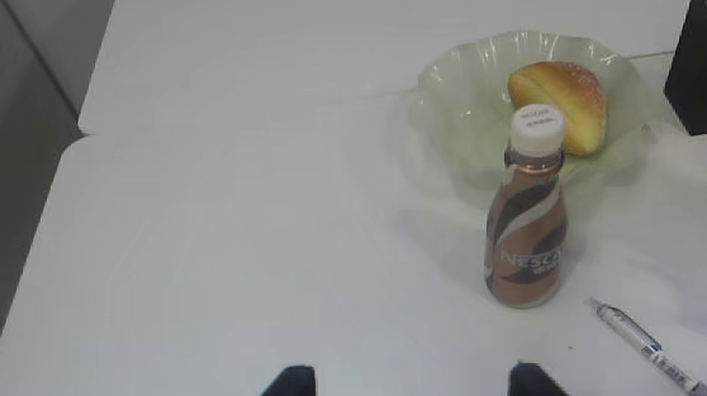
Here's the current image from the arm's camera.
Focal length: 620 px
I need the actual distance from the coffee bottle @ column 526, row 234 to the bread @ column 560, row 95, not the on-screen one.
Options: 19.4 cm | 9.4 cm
19.4 cm
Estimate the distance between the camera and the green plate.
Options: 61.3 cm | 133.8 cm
61.3 cm
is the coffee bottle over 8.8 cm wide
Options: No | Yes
No
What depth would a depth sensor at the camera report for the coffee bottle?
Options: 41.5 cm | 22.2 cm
41.5 cm
